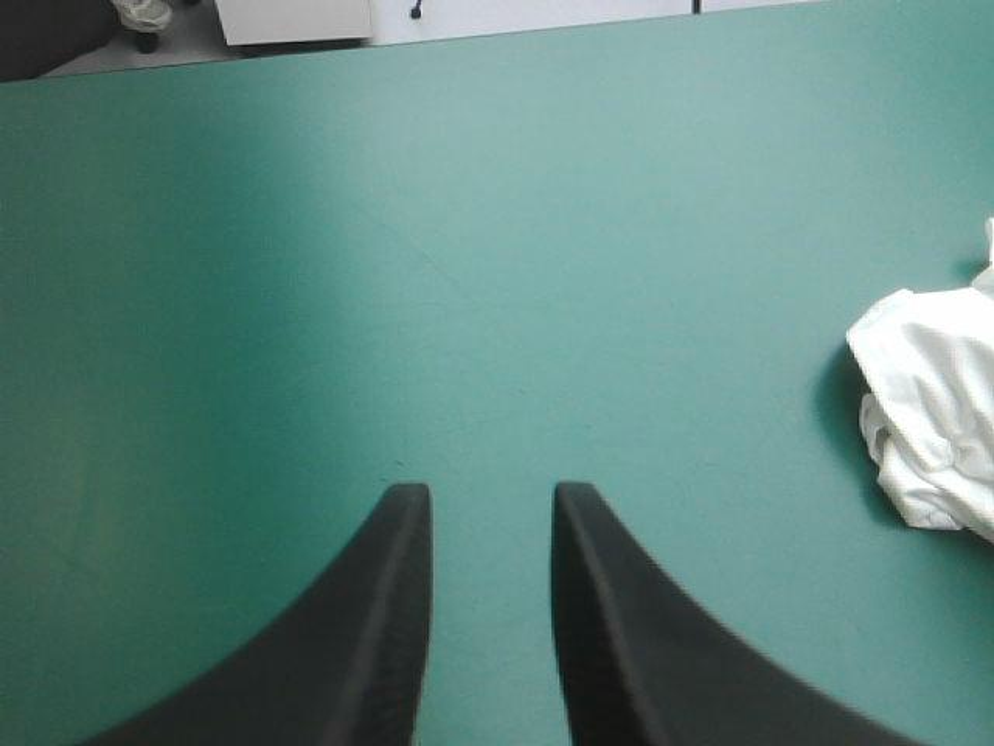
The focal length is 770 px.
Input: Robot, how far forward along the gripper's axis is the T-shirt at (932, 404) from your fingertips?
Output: roughly 11.4 inches
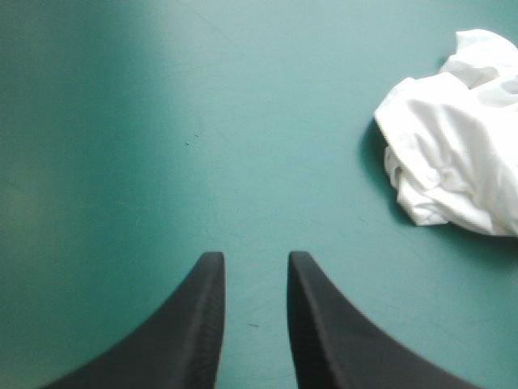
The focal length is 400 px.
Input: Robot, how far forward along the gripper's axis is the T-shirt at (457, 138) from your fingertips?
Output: roughly 9.5 inches
